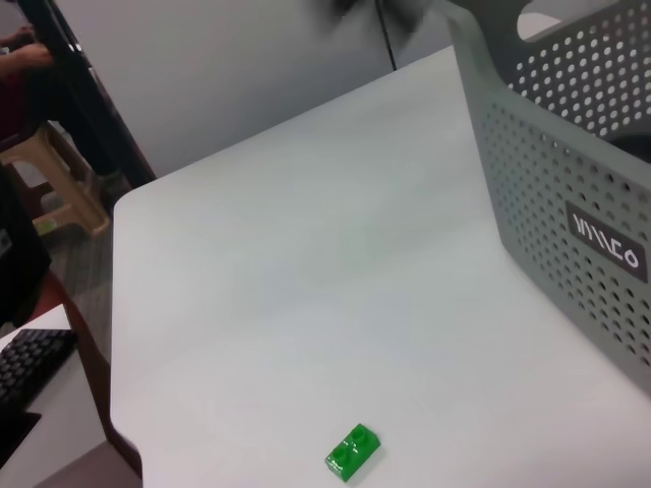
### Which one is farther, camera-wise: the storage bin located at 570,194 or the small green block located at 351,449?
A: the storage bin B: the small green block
B: the small green block

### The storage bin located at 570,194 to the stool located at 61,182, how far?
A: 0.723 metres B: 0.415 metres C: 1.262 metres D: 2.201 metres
D: 2.201 metres

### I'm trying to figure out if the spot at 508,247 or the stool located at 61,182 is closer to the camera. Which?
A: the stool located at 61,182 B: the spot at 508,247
B: the spot at 508,247

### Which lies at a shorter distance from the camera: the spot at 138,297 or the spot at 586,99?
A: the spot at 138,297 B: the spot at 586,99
B: the spot at 586,99

